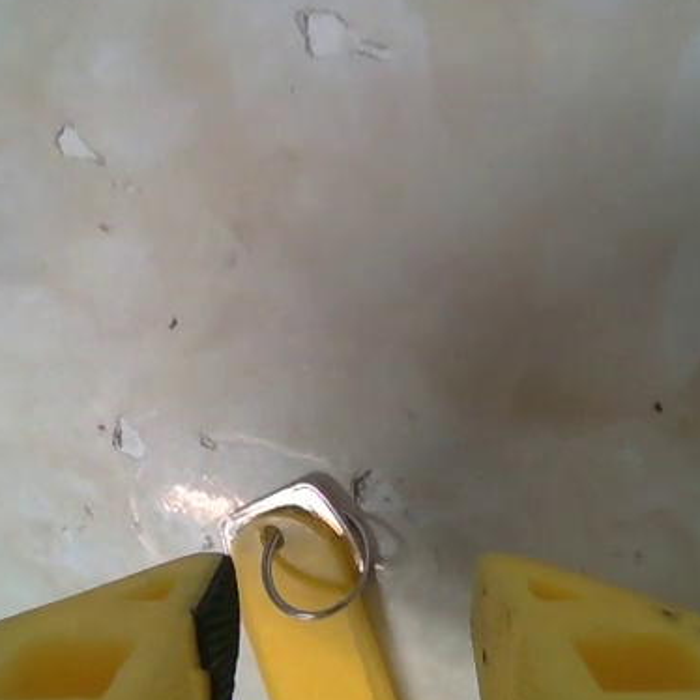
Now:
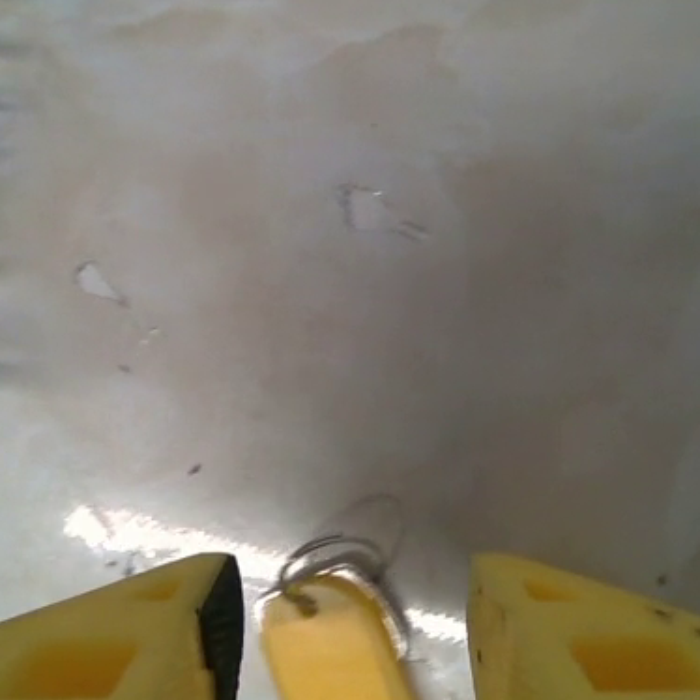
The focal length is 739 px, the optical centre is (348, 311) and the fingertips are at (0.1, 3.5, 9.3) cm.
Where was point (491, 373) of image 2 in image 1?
[462, 194]
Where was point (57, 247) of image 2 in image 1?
[36, 115]
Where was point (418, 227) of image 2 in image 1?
[378, 45]
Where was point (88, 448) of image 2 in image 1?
[76, 311]
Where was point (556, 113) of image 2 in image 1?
out of view
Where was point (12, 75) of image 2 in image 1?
out of view
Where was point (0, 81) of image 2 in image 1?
out of view
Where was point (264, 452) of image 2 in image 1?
[238, 298]
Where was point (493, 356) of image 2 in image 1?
[463, 175]
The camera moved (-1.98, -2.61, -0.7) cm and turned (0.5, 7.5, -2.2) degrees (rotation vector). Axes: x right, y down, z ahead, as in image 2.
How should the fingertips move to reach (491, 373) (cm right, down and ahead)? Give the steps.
In image 1: (462, 194)
Lens distortion: small
With the camera's turn undone = (462, 194) rotated by (-0.5, -7.5, 2.2) degrees = (369, 205)
Disparity in y = 205 − 373 = -168 px
Pixels from centre = 205 − 311 = -106 px
Depth = (focal length × move down − pixels from centre × move ahead) ÷ disparity = (739 × (-2.61) − (-106) × (-0.7)) ÷ (-168) = (-1928.79 − 74.2) ÷ (-168) = -2002.99 ÷ (-168) = 11.9 cm
Right of the camera = (x − centre x) × depth ÷ focal length = (491 − 348) × 11.9 ÷ 739 = 2.3 cm
Down from the camera = (y − centre y) × depth ÷ focal length = (373 − 311) × 11.9 ÷ 739 = 1.0 cm
Offset = (right, down, depth) − fingertips = (2.3, 1.0, 11.9) − (0.1, 3.5, 9.3) = (2.2, -2.5, 2.6) cm
Between the fingers? no
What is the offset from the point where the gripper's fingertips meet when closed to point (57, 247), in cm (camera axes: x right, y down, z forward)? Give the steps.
In image 1: (36, 115)
Lens distortion: small
With the camera's turn undone = (36, 115) rotated by (-0.5, -7.5, 2.2) degrees = (-76, 94)
Disparity in y = 94 − 247 = -153 px
Pixels from centre = 94 − 311 = -217 px
Depth = (focal length × move down − pixels from centre × move ahead) ÷ disparity = (739 × (-2.61) − (-217) × (-0.7)) ÷ (-153) = (-1928.79 − 151.9) ÷ (-153) = -2080.69 ÷ (-153) = 13.6 cm
Right of the camera = (x − centre x) × depth ÷ focal length = (57 − 348) × 13.6 ÷ 739 = -5.4 cm
Down from the camera = (y − centre y) × depth ÷ focal length = (247 − 311) × 13.6 ÷ 739 = -1.2 cm
Offset = (right, down, depth) − fingertips = (-5.4, -1.2, 13.6) − (0.1, 3.5, 9.3) = (-5.5, -4.7, 4.3) cm
Between the fingers? no
